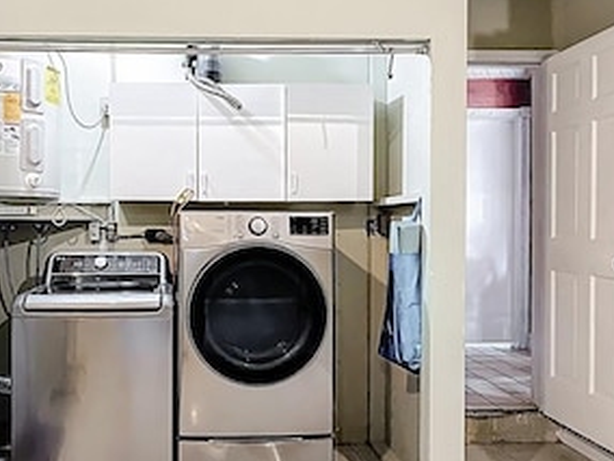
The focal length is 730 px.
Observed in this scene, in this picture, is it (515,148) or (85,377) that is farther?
(515,148)

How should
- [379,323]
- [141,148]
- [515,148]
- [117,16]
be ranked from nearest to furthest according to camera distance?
[117,16] < [141,148] < [379,323] < [515,148]

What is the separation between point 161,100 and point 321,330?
1.34 m

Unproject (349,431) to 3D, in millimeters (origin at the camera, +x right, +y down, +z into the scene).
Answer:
(215, 1107, 4079)

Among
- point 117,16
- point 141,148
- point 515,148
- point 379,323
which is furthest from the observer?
point 515,148

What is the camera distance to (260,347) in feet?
10.1

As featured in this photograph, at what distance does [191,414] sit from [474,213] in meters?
4.48

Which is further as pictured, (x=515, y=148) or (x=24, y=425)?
(x=515, y=148)

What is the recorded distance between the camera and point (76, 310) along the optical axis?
281 cm

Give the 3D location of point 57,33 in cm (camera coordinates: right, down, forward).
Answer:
(-95, -75, 266)

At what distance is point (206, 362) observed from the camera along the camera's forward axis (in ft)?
9.69

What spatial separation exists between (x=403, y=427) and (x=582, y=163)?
1578mm

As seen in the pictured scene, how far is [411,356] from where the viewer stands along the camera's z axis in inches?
122

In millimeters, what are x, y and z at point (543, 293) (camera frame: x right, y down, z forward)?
(1275, 346, 4236)

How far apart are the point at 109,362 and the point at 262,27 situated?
1439 mm

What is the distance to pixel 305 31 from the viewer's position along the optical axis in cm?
281

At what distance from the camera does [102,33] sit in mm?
2683

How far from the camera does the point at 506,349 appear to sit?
6.72 m

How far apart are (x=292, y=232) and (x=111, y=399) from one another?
3.28ft

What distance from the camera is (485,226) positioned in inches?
271

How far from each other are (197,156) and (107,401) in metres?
1.25

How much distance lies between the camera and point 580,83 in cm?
387

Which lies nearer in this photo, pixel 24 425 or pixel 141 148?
pixel 24 425
